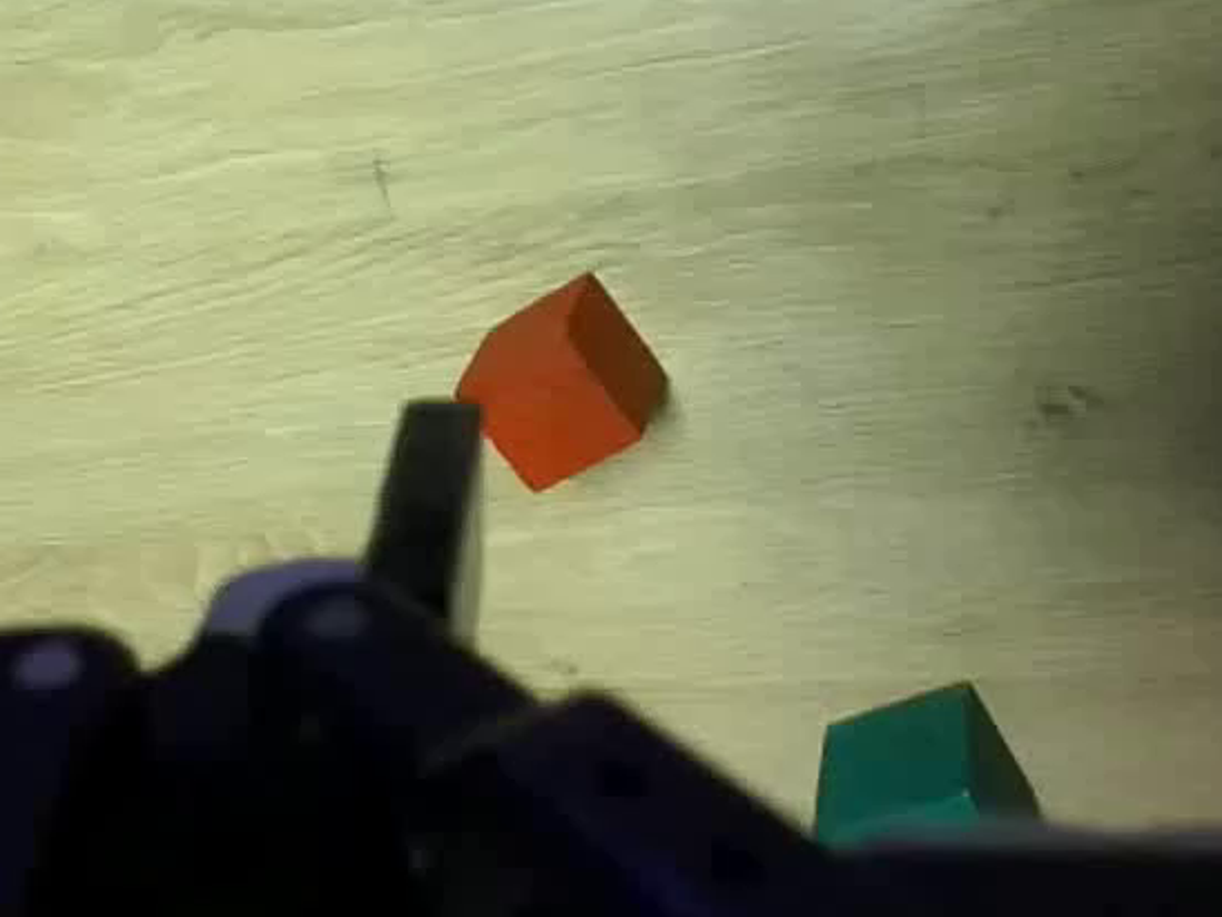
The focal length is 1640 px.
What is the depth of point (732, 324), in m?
0.469
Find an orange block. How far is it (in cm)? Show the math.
Location: (563, 378)
Opposite edges: (513, 317), (611, 453)
Size in the image = sqrt((611 - 513)**2 + (453 - 317)**2) = 168 px
True size ~ 4.9 cm
Distance from the camera = focal length * true size / size in the image = 1640 * 4.9 / 168 = 47.8 cm
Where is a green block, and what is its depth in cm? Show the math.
Location: (919, 764)
Opposite edges: (820, 776), (1007, 748)
Size in the image = sqrt((1007 - 820)**2 + (776 - 748)**2) = 189 px
True size ~ 5.7 cm
Distance from the camera = focal length * true size / size in the image = 1640 * 5.7 / 189 = 49.5 cm
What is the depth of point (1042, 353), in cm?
45.4
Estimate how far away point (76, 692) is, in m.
0.105
